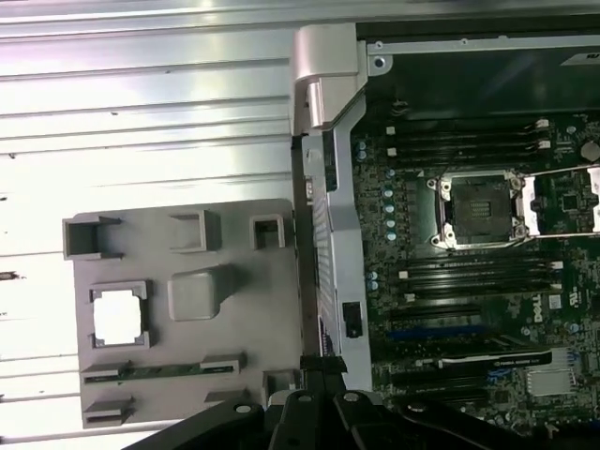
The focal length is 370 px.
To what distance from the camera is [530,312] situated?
0.36m

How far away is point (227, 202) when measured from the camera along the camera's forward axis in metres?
0.37

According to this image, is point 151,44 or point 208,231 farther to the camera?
point 151,44

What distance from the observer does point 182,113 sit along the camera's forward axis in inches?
14.85

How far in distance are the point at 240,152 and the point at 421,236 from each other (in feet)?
0.65

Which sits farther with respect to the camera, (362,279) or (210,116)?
(210,116)

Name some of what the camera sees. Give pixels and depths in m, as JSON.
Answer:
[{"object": "cpu", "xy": [119, 313], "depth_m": 0.346}, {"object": "motherboard socket", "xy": [478, 212], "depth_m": 0.360}]

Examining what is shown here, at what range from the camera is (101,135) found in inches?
14.72

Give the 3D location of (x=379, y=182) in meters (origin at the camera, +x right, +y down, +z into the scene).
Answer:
(0.077, -0.046, 0.360)

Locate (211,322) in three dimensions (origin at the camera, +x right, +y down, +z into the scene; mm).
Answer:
(-87, 91, 362)

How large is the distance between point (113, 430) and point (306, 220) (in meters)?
0.28

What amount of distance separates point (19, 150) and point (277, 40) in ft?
0.94

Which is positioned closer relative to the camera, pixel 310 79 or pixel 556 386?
pixel 310 79

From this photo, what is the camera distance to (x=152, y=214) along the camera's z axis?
0.36 metres

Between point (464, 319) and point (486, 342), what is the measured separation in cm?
4.9

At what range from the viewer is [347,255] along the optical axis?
0.674 ft

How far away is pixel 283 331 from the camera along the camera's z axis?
36.5 centimetres

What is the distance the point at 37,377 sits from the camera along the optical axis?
363 millimetres
